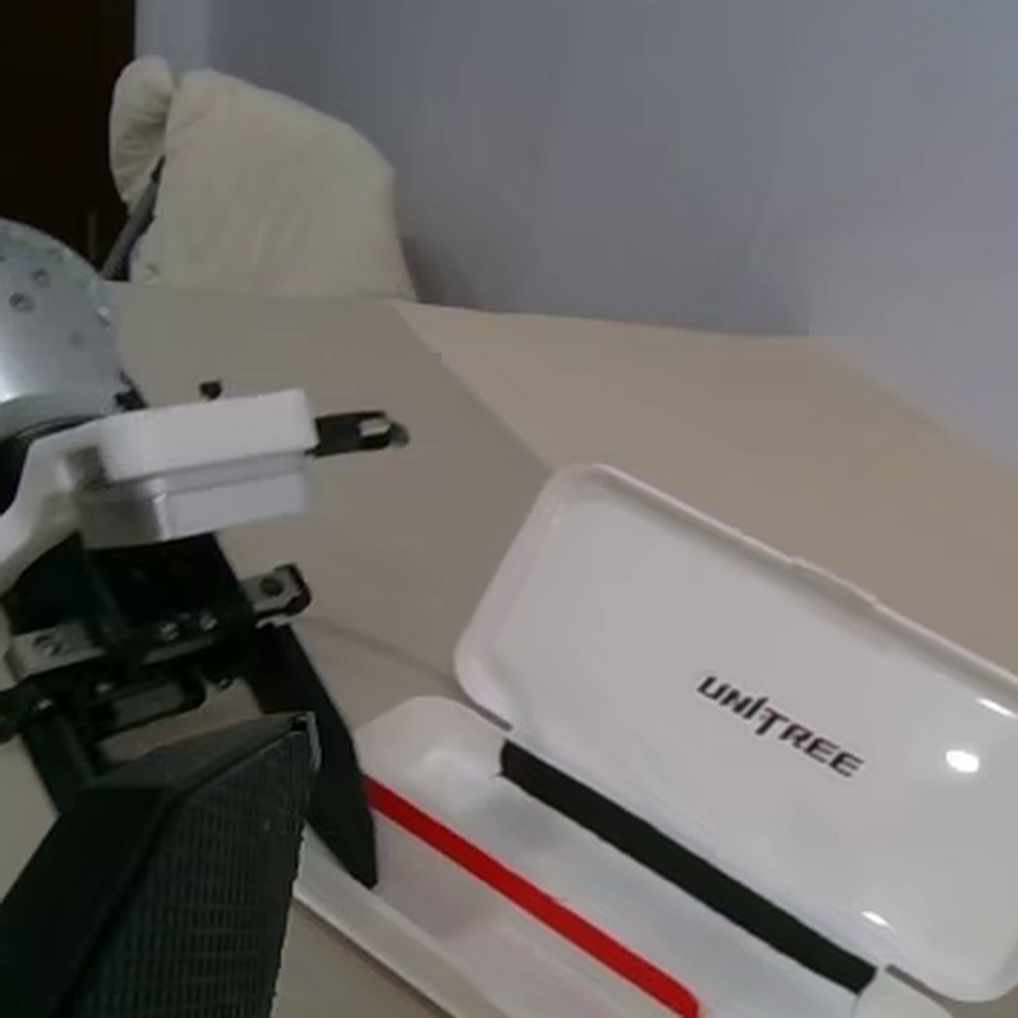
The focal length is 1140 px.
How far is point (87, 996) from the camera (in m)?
0.06
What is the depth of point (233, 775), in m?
0.08
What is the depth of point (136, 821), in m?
0.07
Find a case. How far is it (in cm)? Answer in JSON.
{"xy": [812, 781], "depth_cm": 31.1}
